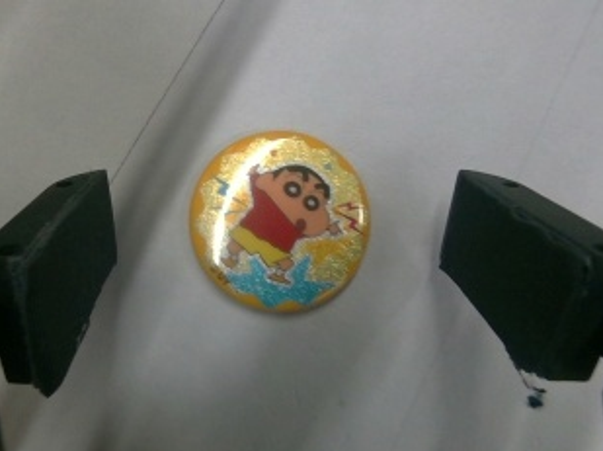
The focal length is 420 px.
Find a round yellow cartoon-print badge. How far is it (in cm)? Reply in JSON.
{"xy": [280, 200], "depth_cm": 10.2}
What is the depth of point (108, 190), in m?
0.091
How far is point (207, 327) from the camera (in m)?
0.104
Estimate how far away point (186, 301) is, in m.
0.104
